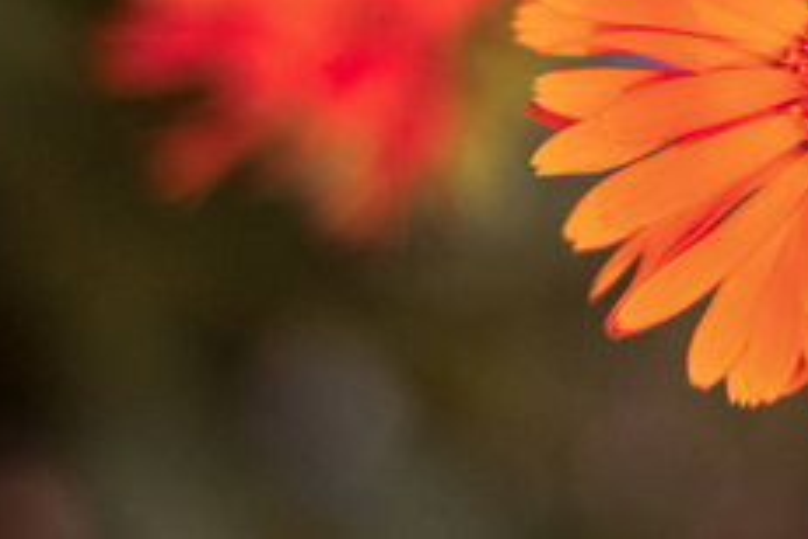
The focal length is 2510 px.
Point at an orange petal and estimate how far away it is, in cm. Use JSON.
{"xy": [662, 117], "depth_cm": 19.3}
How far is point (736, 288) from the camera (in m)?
0.19
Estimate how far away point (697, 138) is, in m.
0.20
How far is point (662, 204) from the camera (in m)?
0.19
